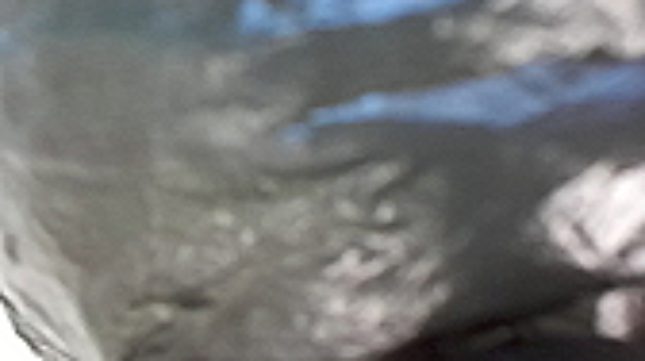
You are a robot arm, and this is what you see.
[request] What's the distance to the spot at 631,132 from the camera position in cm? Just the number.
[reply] 8.2
